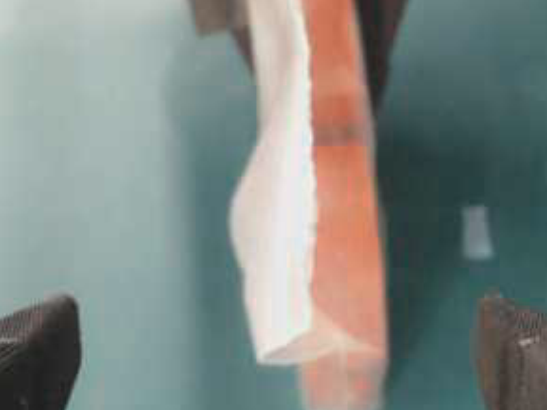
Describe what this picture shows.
A blurry close-up shows a white, crinkled strip beside an orange strip over a teal surface, with a small pale scrap to the right and dark textured gripper fingers at the lower left and right edges.
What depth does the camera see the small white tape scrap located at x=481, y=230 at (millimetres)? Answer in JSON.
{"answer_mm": 424}
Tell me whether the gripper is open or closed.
The gripper is open.
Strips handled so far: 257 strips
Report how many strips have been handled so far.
So far, 257 strips have been handled.
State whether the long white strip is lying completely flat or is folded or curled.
The white strip is folded or curled rather than completely flat.
